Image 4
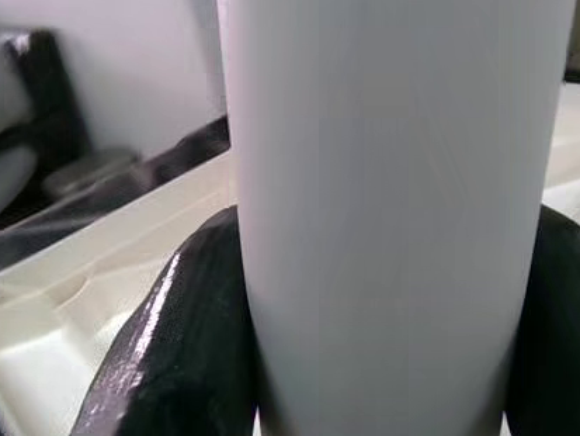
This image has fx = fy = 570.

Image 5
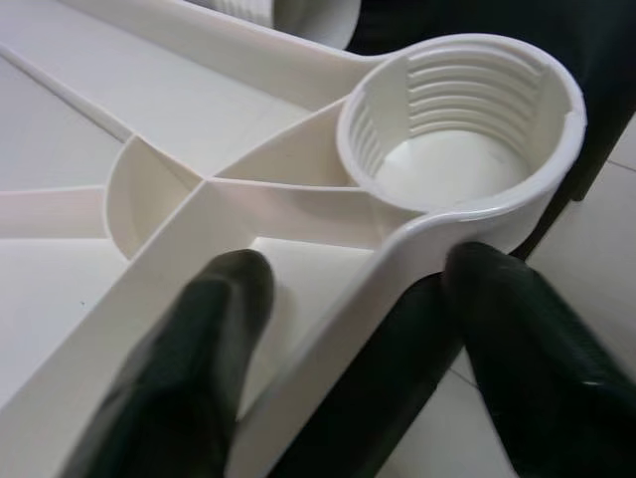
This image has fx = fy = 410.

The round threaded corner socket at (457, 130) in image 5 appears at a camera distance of 108 millimeters.
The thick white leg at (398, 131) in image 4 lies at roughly 54 millimeters from the camera.
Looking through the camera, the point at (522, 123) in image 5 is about 97 millimeters away.
